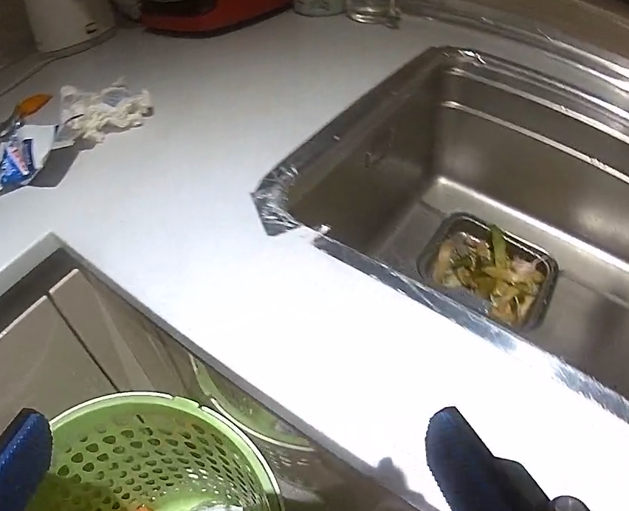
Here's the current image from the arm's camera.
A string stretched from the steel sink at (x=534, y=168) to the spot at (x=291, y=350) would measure 45.9 cm.
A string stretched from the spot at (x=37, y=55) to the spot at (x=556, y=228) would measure 89.9 cm.
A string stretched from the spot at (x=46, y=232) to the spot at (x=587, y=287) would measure 59.5 cm.
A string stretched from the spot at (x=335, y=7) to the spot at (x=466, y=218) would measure 35.7 cm.
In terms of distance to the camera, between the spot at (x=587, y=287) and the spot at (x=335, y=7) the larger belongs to the spot at (x=335, y=7).
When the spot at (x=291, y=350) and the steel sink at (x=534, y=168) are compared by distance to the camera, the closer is the spot at (x=291, y=350).
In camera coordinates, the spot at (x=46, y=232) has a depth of 30.7 cm.
